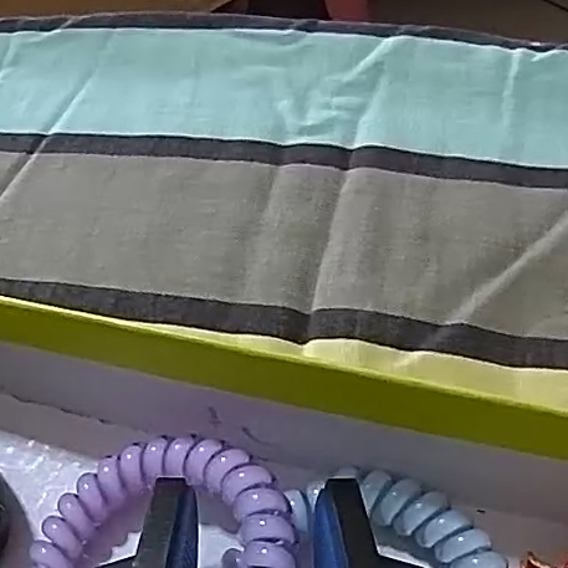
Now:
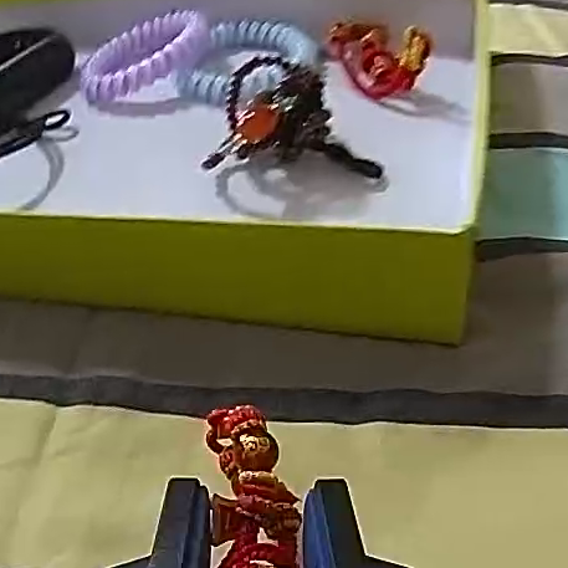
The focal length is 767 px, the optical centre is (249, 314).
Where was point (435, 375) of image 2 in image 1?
out of view
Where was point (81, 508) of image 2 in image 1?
out of view
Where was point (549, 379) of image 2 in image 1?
out of view
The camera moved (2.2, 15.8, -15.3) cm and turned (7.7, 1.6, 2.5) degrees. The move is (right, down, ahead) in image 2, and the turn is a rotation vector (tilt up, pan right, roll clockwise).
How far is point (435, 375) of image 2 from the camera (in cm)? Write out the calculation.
In image 1: out of view, so can't triangulate
Depth ≈ 16.6 cm
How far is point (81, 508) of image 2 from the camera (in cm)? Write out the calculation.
In image 1: out of view, so can't triangulate
Depth ≈ 15.6 cm
